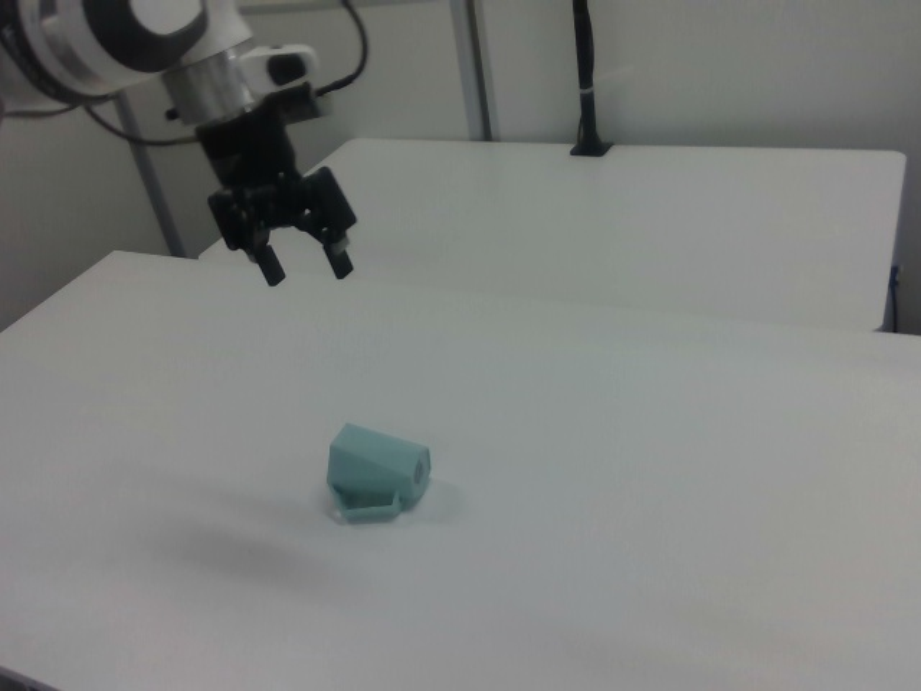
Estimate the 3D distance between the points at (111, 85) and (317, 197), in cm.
18.8
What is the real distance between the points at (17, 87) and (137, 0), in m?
0.13
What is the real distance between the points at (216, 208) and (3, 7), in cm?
24.7
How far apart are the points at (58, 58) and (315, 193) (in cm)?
22.5
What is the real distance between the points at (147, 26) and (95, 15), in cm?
3.5
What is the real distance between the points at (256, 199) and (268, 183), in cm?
2.5
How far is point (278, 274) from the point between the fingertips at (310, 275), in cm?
4.3
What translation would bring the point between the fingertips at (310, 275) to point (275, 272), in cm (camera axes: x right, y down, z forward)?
-3.8, -0.5, 2.0
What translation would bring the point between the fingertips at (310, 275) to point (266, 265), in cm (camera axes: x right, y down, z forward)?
-4.5, -1.1, 1.1
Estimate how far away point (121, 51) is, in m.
0.63
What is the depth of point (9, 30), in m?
0.65
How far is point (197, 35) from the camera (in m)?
0.69
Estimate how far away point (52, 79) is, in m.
0.66
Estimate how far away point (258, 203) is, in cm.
81.3
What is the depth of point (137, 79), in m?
0.66
